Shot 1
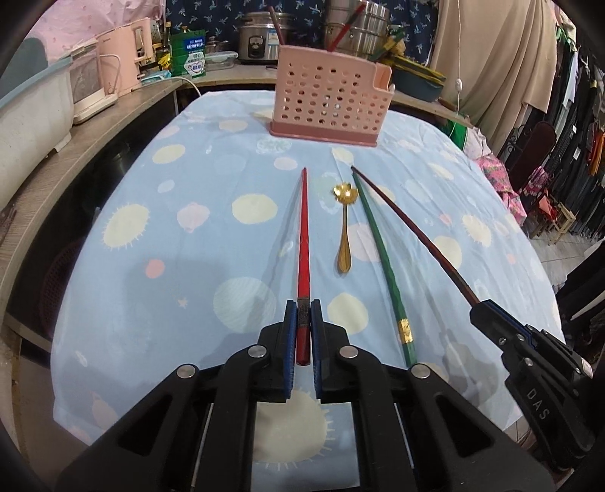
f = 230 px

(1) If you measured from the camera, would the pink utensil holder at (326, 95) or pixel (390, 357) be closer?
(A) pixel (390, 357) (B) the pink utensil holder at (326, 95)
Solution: (A)
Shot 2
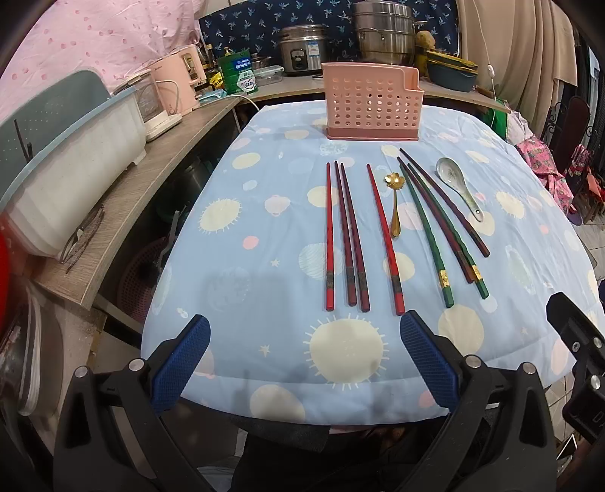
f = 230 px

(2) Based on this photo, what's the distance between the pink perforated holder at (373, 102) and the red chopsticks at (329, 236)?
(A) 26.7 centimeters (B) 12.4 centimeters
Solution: (A)
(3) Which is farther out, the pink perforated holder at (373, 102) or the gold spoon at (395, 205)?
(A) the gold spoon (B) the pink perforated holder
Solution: (B)
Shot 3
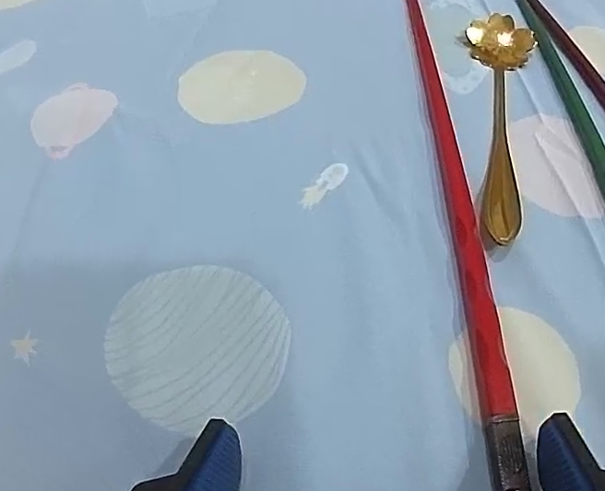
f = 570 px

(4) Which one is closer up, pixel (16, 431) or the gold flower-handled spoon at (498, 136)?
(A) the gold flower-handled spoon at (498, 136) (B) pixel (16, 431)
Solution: (B)
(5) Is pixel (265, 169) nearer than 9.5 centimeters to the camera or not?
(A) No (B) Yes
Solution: (A)
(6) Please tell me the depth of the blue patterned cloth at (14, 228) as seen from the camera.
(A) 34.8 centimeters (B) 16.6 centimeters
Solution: (B)
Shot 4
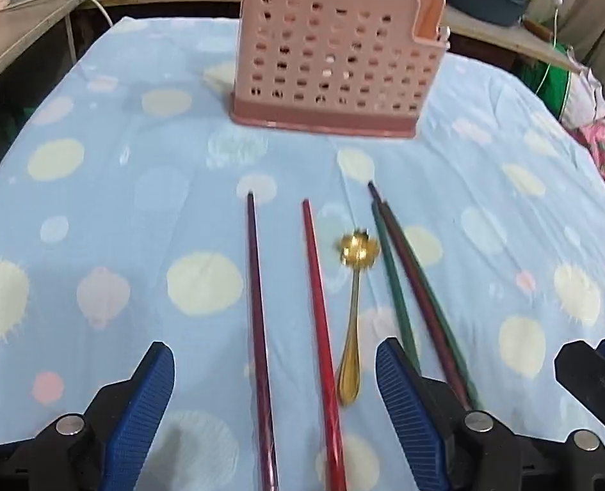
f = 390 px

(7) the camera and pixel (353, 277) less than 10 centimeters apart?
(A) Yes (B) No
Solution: (B)
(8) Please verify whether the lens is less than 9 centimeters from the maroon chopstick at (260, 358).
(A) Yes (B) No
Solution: (B)
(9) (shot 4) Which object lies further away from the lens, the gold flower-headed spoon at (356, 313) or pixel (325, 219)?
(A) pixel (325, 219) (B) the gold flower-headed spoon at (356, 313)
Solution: (A)
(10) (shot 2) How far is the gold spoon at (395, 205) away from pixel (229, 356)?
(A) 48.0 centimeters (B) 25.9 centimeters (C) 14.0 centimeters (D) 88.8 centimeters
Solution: (B)
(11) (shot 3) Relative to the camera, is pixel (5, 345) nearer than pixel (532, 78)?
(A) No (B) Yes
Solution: (B)
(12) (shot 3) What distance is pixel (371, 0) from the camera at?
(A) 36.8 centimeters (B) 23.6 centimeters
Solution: (B)
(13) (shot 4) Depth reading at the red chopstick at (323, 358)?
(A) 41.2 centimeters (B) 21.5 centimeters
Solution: (B)
